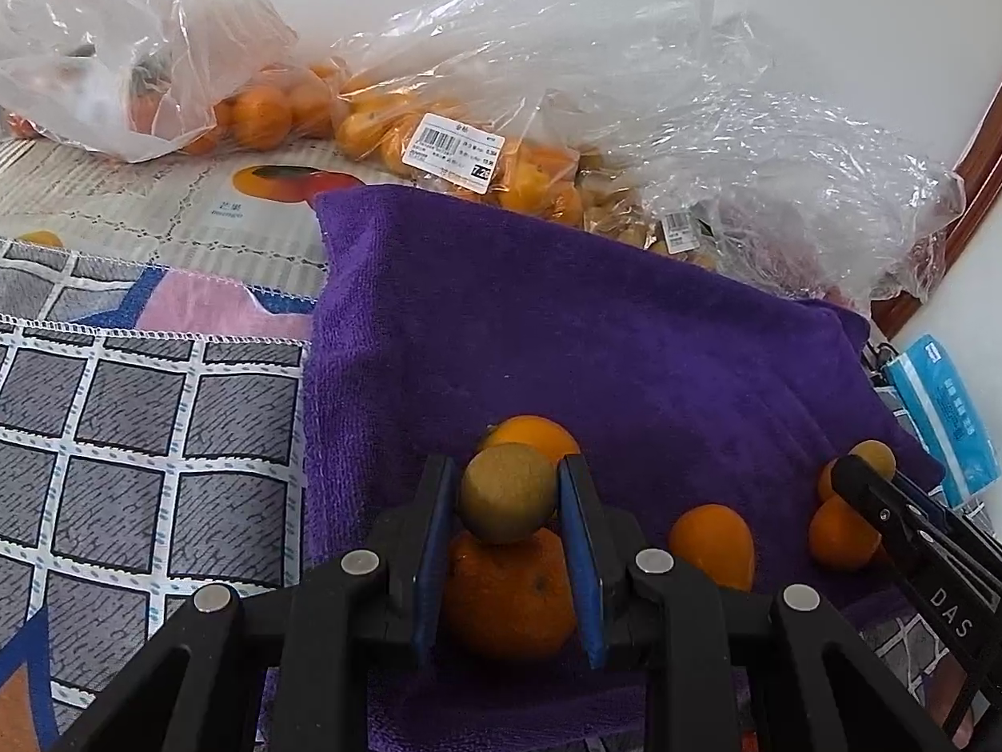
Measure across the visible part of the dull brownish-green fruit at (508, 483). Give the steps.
Actual size ≈ 2.5 cm
Endpoints: (503, 545), (512, 442)
Apparent size = sqrt((512 - 503)^2 + (545 - 442)^2) = 103 px
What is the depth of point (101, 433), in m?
0.117
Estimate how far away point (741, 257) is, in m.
0.317
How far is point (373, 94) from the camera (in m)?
0.269
